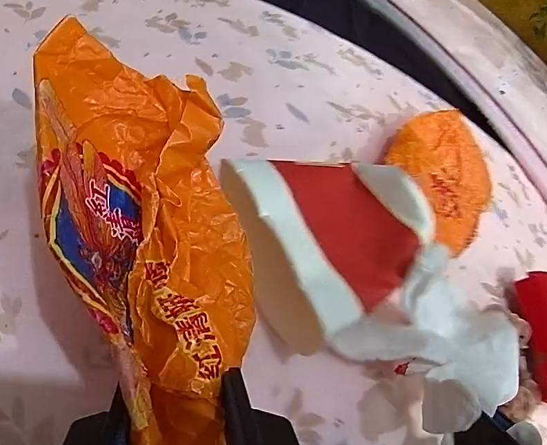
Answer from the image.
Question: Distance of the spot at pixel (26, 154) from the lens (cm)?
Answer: 17.4 centimetres

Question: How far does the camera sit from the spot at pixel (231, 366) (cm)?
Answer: 11.6 centimetres

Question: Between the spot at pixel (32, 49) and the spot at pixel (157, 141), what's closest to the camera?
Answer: the spot at pixel (157, 141)

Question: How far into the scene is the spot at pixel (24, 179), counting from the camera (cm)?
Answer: 16.7 centimetres

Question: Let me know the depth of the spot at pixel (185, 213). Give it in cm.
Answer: 13.0 centimetres

